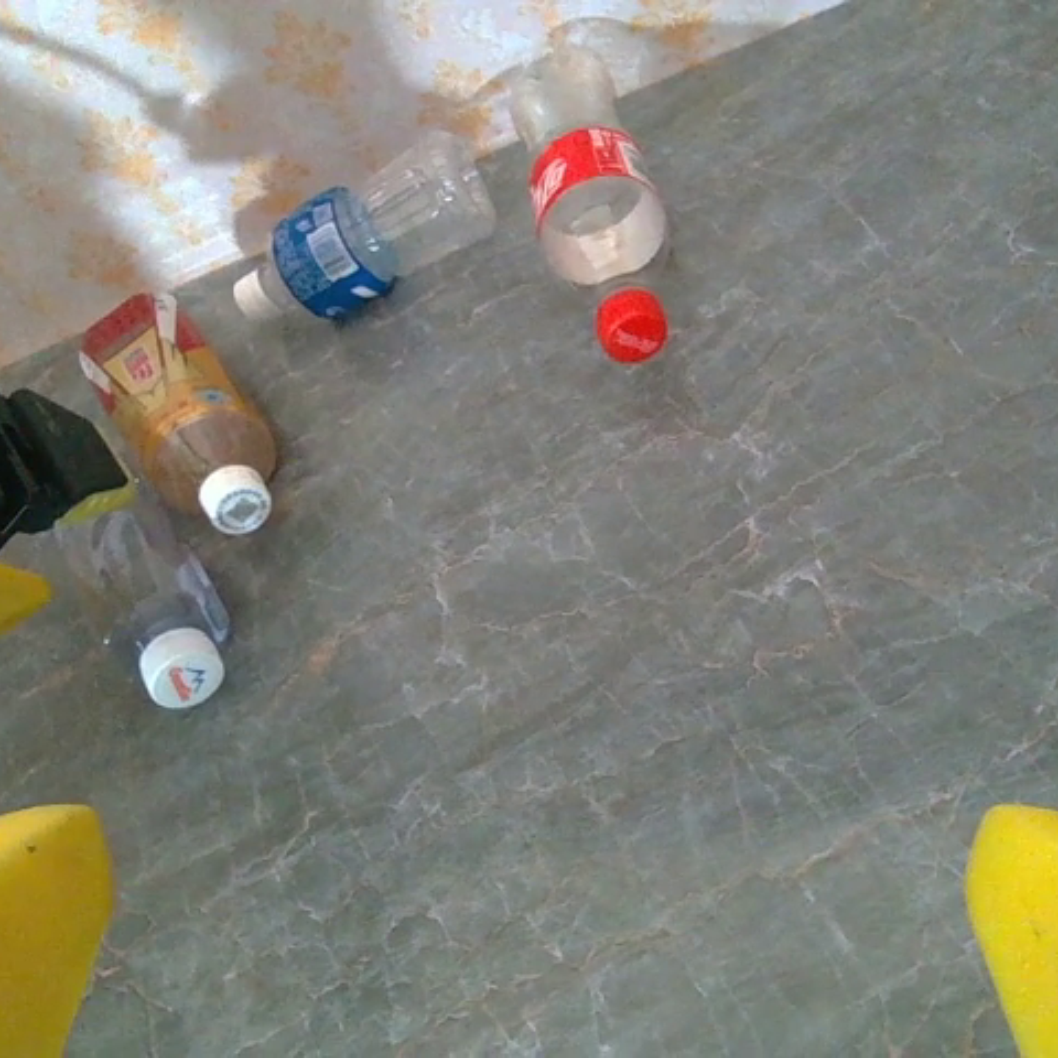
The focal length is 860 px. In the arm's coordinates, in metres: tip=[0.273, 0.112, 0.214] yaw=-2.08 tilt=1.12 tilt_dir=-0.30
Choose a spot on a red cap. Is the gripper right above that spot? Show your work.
Red cap: pixel (631, 325)
Where the gripper would land: (818, 1025)
Error right in the image ≈ -0.025 m
Error up in the image ≈ 0.258 m
Image right, in the arm's axes = (cos(yaw), sin(yaw)) = (cos(-2.08), sin(-2.08)) = (-0.487, -0.873)
Image up, in the arm's axes = (-sin(yaw), cos(yaw)) = (0.873, -0.487)
Move = error right · image right + error up · image up = -0.025 · (-0.487, -0.873) + 0.258 · (0.873, -0.487) = (0.237, -0.104) m
New position = tip + move = (0.273, 0.112) + (0.237, -0.104) = (0.510, 0.008) m
Length of the move = √(0.237² + (-0.104)²) = 0.259 m
Lined up (within 0.02 m)? 0.259 ≥ 0.02, so no
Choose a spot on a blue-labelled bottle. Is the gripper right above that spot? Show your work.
Blue-labelled bottle: pixel (342, 247)
Where the gripper would land: (818, 1025)
Error right in the image ≈ -0.179 m
Error up in the image ≈ 0.374 m
Image right, in the arm's axes = (cos(yaw), sin(yaw)) = (cos(-2.08), sin(-2.08)) = (-0.487, -0.873)
Image up, in the arm's axes = (-sin(yaw), cos(yaw)) = (0.873, -0.487)
Move = error right · image right + error up · image up = -0.179 · (-0.487, -0.873) + 0.374 · (0.873, -0.487) = (0.414, -0.026) m
New position = tip + move = (0.273, 0.112) + (0.414, -0.026) = (0.687, 0.086) m
Length of the move = √(0.414² + (-0.026)²) = 0.415 m
Lined up (within 0.02 m)? 0.415 ≥ 0.02, so no
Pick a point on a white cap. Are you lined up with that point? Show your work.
White cap: pixel (181, 666)
Where the gripper would land: (818, 1025)
Error right in the image ≈ -0.232 m
Error up in the image ≈ 0.136 m
Image right, in the arm's axes = (cos(yaw), sin(yaw)) = (cos(-2.08), sin(-2.08)) = (-0.487, -0.873)
Image up, in the arm's axes = (-sin(yaw), cos(yaw)) = (0.873, -0.487)
Move = error right · image right + error up · image up = -0.232 · (-0.487, -0.873) + 0.136 · (0.873, -0.487) = (0.232, 0.136) m
New position = tip + move = (0.273, 0.112) + (0.232, 0.136) = (0.505, 0.248) m
Length of the move = √(0.232² + 0.136²) = 0.269 m
Lined up (within 0.02 m)? 0.269 ≥ 0.02, so no
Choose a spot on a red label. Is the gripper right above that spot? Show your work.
Red label: pixel (583, 155)
Where the gripper would land: (818, 1025)
Error right in the image ≈ -0.034 m
Error up in the image ≈ 0.356 m
Image right, in the arm's axes = (cos(yaw), sin(yaw)) = (cos(-2.08), sin(-2.08)) = (-0.487, -0.873)
Image up, in the arm's axes = (-sin(yaw), cos(yaw)) = (0.873, -0.487)
Move = error right · image right + error up · image up = -0.034 · (-0.487, -0.873) + 0.356 · (0.873, -0.487) = (0.327, -0.144) m
New position = tip + move = (0.273, 0.112) + (0.327, -0.144) = (0.600, -0.032) m
Length of the move = √(0.327² + (-0.144)²) = 0.357 m
Lined up (within 0.02 m)? 0.357 ≥ 0.02, so no
